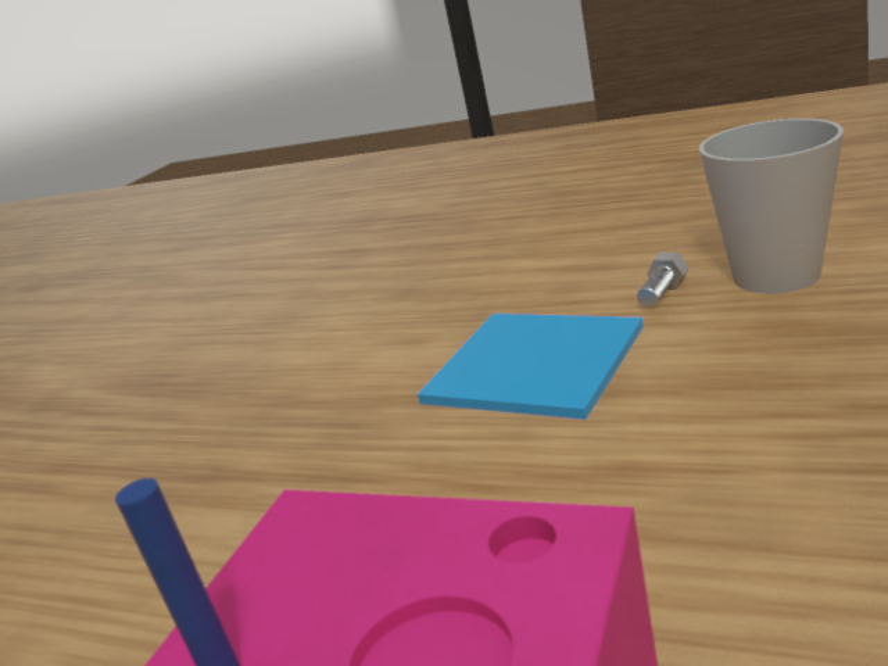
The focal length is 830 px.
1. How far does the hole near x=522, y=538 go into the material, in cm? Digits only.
0.6
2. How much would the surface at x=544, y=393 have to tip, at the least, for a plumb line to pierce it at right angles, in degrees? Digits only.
0
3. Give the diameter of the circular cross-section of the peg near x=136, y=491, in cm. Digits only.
0.7
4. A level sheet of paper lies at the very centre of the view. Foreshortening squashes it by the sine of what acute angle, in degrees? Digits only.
25
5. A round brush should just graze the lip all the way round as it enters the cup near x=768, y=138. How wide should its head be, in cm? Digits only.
5.4
